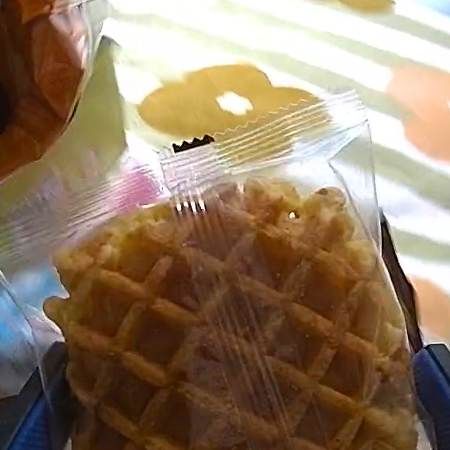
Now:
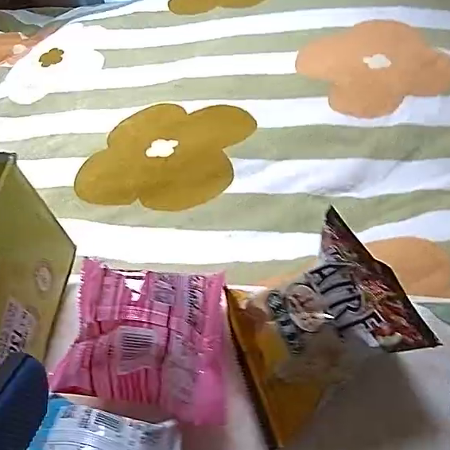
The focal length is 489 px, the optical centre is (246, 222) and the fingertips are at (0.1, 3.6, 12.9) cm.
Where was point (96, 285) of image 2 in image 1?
[139, 188]
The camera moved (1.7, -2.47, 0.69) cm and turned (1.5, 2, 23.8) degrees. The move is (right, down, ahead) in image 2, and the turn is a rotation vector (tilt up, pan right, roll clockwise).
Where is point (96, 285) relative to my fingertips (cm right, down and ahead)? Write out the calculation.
Match in image 1: (139, 188)
Lens distortion: too large to triangulate
Depth ≈ 34.8 cm
Right of the camera ≈ -11.1 cm
Down from the camera ≈ 4.7 cm
Offset = (right, down, depth) - fingertips = (-11.1, 4.7, 34.8) - (0.1, 3.6, 12.9) = (-11.2, 1.1, 21.9) cm
Would closing now pinch that exact spot? no
